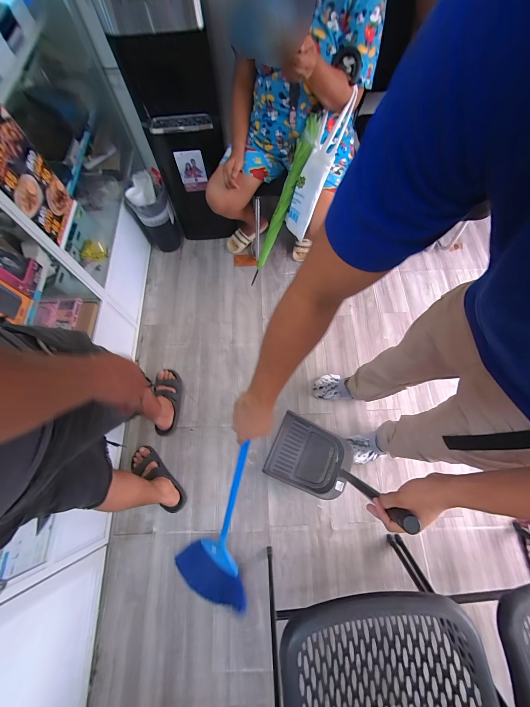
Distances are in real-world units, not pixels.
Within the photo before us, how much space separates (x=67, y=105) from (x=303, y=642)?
1.659m

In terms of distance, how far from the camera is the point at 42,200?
2.372 feet

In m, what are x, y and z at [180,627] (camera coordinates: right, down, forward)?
(-0.297, 0.963, 0.916)

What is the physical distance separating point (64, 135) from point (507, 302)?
1295 millimetres

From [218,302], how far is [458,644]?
4.464 ft

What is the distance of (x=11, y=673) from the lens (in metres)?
0.770

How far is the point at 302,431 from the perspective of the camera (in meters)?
1.080

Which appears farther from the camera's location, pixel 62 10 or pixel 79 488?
pixel 62 10

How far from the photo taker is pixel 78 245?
1.033 meters

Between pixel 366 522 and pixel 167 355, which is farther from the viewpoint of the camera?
pixel 167 355

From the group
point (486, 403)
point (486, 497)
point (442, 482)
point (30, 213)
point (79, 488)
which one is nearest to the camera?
point (486, 497)

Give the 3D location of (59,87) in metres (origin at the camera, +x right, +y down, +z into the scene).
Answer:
(-0.694, -0.900, 0.882)

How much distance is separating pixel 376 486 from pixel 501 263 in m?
1.028

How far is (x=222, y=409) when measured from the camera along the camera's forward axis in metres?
1.160

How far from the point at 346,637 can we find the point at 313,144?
1.369 meters

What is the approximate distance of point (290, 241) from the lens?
1.434 meters

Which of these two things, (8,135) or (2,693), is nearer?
(8,135)

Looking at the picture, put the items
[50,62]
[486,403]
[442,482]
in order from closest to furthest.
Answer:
[442,482] < [486,403] < [50,62]

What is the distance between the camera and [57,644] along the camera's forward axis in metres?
0.865

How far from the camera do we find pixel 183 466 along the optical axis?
3.488ft

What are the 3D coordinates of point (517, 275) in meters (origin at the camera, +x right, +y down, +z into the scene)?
(0.203, -0.062, 0.210)

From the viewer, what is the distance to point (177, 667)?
870mm

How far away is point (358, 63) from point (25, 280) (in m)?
1.127
